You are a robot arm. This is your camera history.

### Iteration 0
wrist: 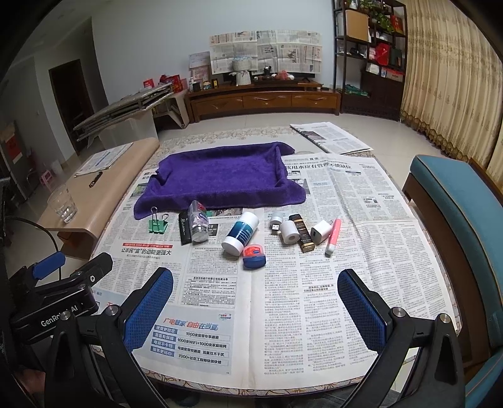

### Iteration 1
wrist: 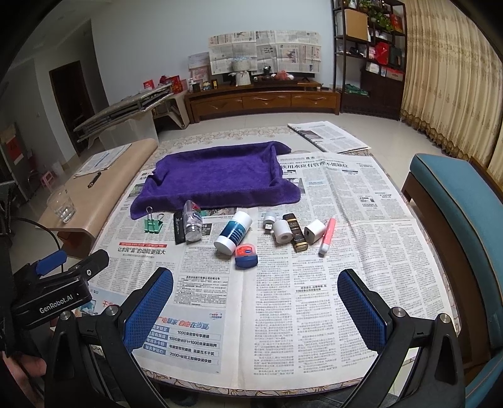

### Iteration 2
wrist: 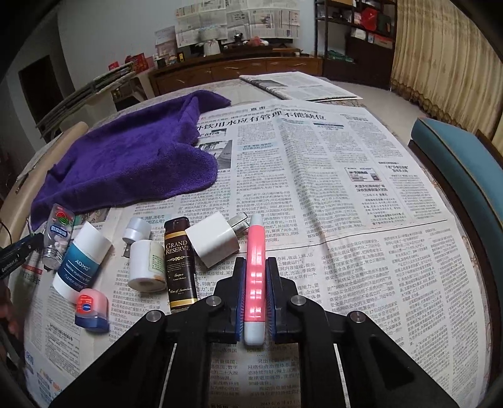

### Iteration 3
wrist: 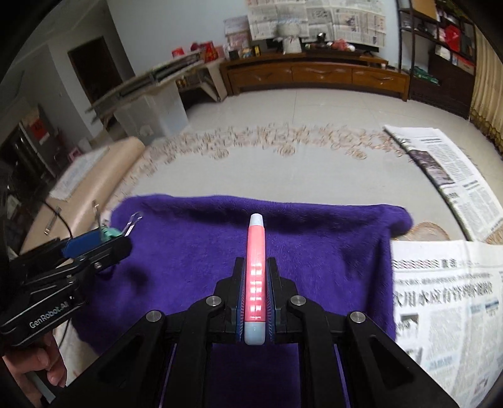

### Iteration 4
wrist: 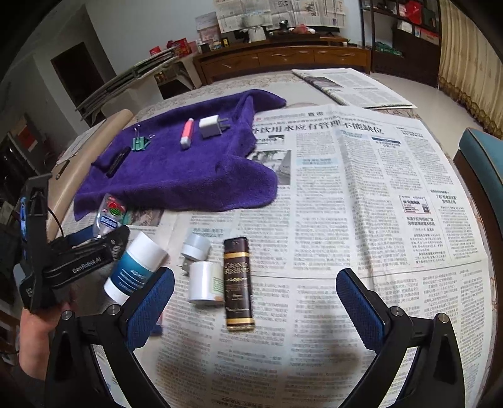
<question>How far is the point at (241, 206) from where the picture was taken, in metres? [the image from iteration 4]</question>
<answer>0.193</answer>
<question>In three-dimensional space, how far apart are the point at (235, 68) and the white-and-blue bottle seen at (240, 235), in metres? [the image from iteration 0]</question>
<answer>2.152</answer>
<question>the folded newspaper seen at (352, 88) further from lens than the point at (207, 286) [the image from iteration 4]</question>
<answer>Yep.</answer>
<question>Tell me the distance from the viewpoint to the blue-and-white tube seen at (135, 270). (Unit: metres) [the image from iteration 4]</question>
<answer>0.147</answer>
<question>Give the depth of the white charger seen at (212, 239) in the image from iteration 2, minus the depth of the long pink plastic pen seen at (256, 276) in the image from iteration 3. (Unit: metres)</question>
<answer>0.022</answer>
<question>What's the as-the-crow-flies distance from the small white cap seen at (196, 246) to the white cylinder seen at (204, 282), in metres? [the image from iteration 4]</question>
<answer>0.037</answer>
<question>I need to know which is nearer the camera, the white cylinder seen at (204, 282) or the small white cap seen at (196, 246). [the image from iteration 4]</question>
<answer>white cylinder</answer>
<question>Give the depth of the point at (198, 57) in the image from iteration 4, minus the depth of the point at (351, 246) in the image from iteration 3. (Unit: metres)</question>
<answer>1.307</answer>
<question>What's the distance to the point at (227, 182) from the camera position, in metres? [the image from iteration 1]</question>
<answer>0.451</answer>
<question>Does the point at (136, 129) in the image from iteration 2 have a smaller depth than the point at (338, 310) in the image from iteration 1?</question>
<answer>Nope.</answer>
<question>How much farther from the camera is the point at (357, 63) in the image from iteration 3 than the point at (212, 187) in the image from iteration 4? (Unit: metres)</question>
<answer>0.967</answer>
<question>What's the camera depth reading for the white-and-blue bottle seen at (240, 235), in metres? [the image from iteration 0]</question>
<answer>0.309</answer>
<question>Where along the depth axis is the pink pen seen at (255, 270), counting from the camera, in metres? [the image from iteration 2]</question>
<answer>0.104</answer>
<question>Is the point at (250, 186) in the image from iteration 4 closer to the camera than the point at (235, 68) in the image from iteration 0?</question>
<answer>Yep.</answer>
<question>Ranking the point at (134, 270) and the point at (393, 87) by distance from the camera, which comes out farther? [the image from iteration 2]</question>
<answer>point at (393, 87)</answer>
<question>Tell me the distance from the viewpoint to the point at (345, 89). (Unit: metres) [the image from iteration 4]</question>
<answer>0.306</answer>
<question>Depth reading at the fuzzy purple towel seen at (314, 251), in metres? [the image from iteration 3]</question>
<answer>0.173</answer>
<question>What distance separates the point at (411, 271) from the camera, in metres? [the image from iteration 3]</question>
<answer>0.139</answer>
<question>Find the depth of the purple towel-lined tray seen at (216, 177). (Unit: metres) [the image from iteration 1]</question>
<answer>0.471</answer>
